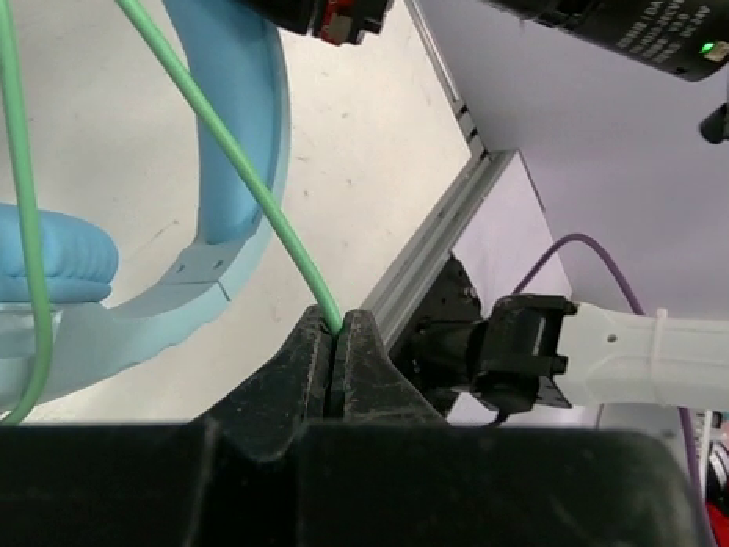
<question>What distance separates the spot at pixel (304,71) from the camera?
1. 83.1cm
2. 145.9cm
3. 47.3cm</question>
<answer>3.</answer>
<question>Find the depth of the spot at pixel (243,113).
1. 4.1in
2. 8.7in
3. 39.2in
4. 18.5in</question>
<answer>2.</answer>
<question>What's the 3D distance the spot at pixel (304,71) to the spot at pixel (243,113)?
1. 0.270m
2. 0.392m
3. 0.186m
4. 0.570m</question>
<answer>1.</answer>
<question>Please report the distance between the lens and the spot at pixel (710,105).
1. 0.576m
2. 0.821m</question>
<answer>1.</answer>
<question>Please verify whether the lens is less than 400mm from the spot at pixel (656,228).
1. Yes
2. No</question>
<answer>2.</answer>
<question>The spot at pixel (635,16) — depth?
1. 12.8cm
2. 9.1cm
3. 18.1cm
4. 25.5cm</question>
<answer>3.</answer>
